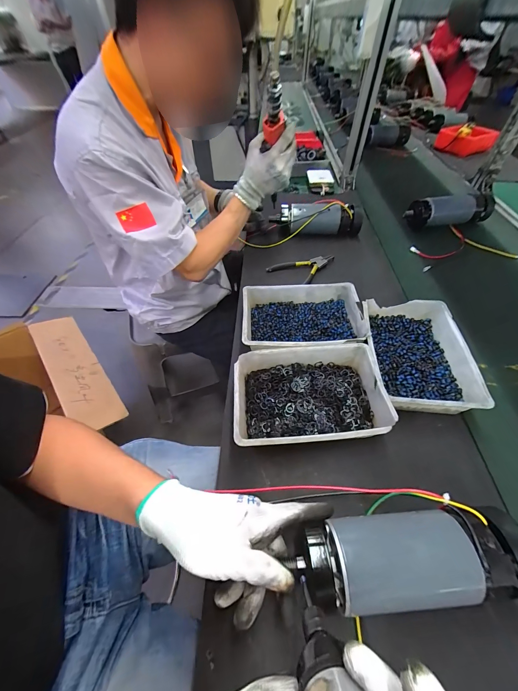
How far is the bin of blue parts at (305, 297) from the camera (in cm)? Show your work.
Edges: (242, 329), (367, 321)
Real span ~ 22.3 cm
Apparent span = sqrt((367 - 242)**2 + (329 - 321)**2) = 125 px
Focal length ~ 270 px
Distance from the camera = focal length * real span / apparent span = 270 * 22.3 / 125 = 48.2 cm
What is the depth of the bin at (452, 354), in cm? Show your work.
Edges: (363, 302), (493, 408)
Real span ~ 26.6 cm
Apparent span = sqrt((493 - 363)**2 + (408 - 302)**2) = 168 px
Distance from the camera = focal length * real span / apparent span = 270 * 26.6 / 168 = 42.8 cm
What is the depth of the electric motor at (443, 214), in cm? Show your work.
Edges: (402, 217), (495, 204)
Real span ~ 25.6 cm
Apparent span = sqrt((495 - 402)**2 + (217 - 204)**2) = 94 px
Distance from the camera = focal length * real span / apparent span = 270 * 25.6 / 94 = 73.5 cm
